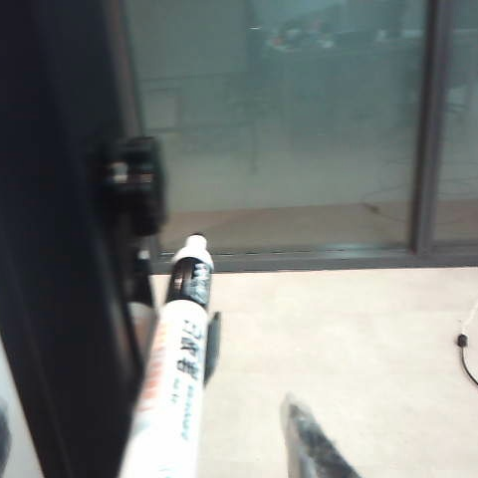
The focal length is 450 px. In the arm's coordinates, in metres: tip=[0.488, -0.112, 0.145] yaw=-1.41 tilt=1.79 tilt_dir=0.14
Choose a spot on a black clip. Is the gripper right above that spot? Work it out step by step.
Black clip: at (133, 183)
Where the gripper would land: (146, 418)
Offset right in the picture ≈ 0.001 m
Offset up in the picture ≈ 0.011 m
Picture right, in the arm's axes = (cos(yaw), sin(yaw)) = (cos(-1.41), sin(-1.41)) = (0.160, -0.987)
Picture up, in the arm's axes = (-sin(yaw), cos(yaw)) = (0.987, 0.160)
Move = offset right × picture right + offset up × picture up = 0.001 × (0.160, -0.987) + 0.011 × (0.987, 0.160) = (0.011, 0.001) m
Goal = tip + move = (0.488, -0.112) + (0.011, 0.001) = (0.499, -0.111) m
Distance to move = √(0.011² + 0.001²) = 0.011 m
Lined up (within 0.02 m)? 0.011 < 0.02, so yes
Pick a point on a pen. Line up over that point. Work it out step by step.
Pen: at (184, 369)
Where the gripper would land: (146, 418)
Offset right in the picture ≈ 0.007 m
Offset up in the picture ≈ 0.013 m
Picture right, in the arm's axes = (cos(yaw), sin(yaw)) = (cos(-1.41), sin(-1.41)) = (0.160, -0.987)
Picture up, in the arm's axes = (-sin(yaw), cos(yaw)) = (0.987, 0.160)
Move = offset right × picture right + offset up × picture up = 0.007 × (0.160, -0.987) + 0.013 × (0.987, 0.160) = (0.014, -0.005) m
Goal = tip + move = (0.488, -0.112) + (0.014, -0.005) = (0.502, -0.117) m
Distance to move = √(0.014² + (-0.005)²) = 0.015 m
Lined up before the move (within 0.02 m)? 0.015 < 0.02, so yes
